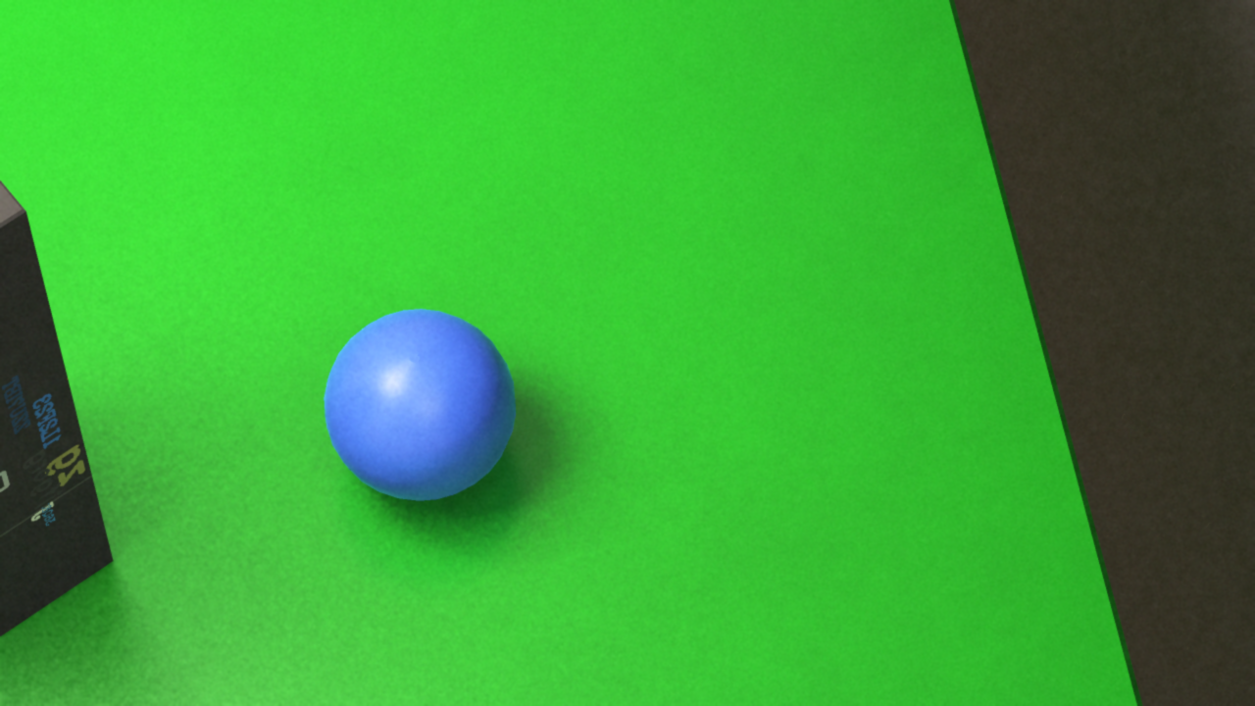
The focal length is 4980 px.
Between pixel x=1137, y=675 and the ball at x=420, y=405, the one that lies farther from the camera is pixel x=1137, y=675.
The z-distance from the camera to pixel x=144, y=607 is 1.5 meters.
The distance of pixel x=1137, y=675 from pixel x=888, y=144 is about 0.6 meters.
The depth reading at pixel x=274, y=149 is 1.6 meters.
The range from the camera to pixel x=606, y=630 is 1.5 meters.
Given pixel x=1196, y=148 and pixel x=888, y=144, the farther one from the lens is pixel x=1196, y=148.
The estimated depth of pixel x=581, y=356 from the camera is 1.5 meters.
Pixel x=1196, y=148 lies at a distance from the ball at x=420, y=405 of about 0.4 meters.
